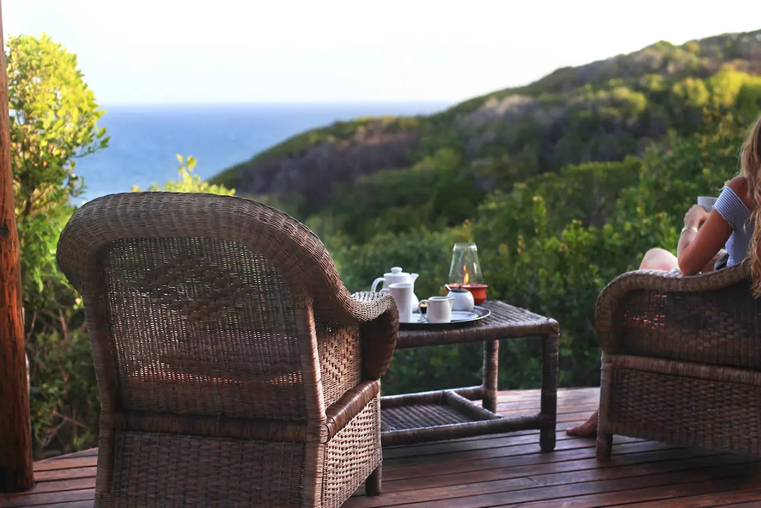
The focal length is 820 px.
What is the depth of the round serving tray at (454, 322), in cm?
248.6
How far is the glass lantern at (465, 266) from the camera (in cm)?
282.2
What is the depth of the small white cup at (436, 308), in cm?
247.9
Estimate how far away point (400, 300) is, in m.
2.51
